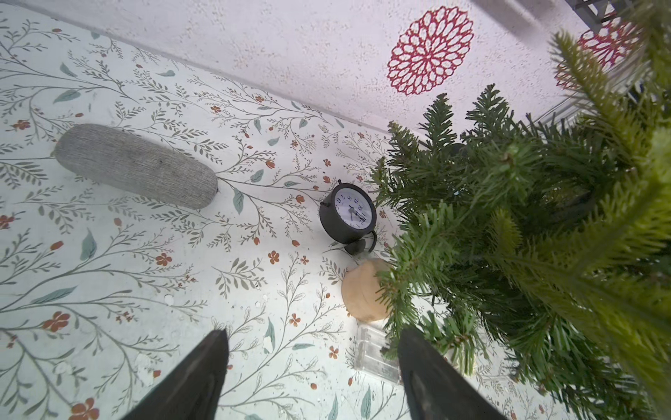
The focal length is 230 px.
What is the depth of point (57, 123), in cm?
28.2
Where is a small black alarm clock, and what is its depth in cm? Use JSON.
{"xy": [349, 212], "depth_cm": 35.7}
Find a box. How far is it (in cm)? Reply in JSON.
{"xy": [374, 354], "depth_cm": 31.4}
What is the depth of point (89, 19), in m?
0.379
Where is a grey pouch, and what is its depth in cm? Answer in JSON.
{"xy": [134, 165], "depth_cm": 26.0}
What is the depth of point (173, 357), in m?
0.227
